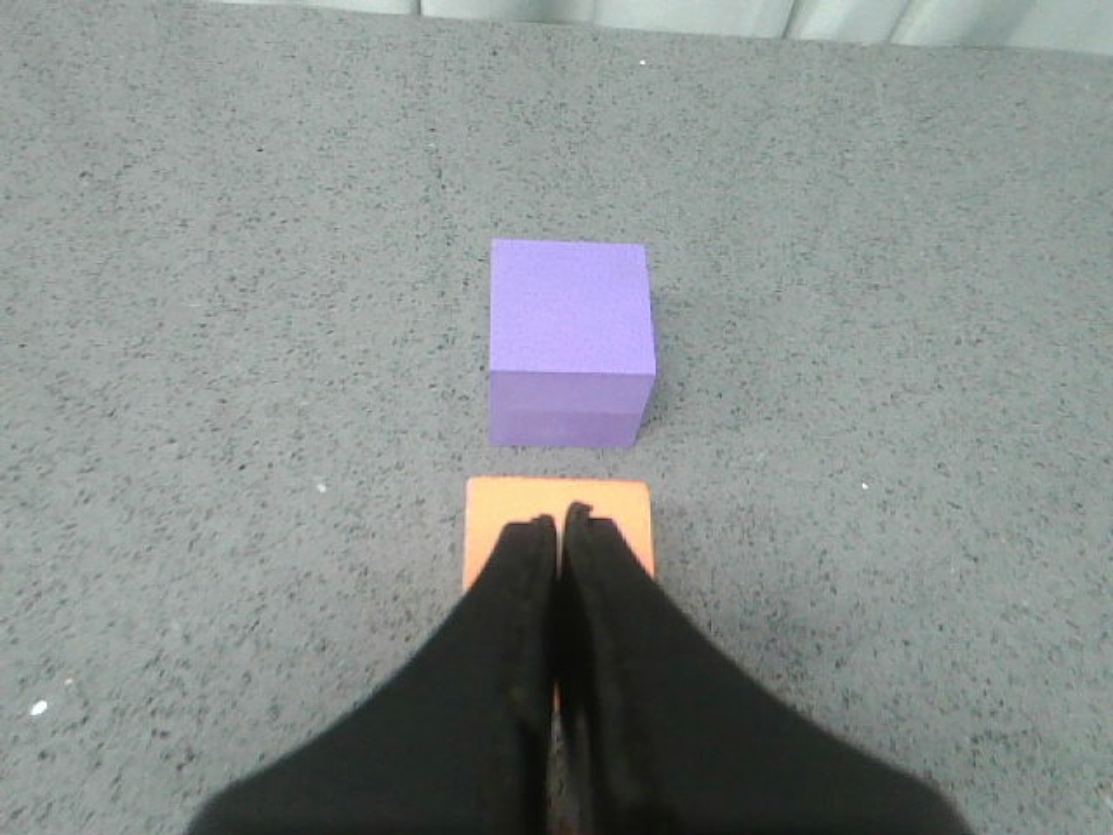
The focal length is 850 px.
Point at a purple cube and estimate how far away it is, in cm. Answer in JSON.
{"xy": [574, 364], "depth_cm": 30.5}
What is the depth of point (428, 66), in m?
0.472
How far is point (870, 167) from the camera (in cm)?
45.6
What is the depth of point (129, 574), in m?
0.315
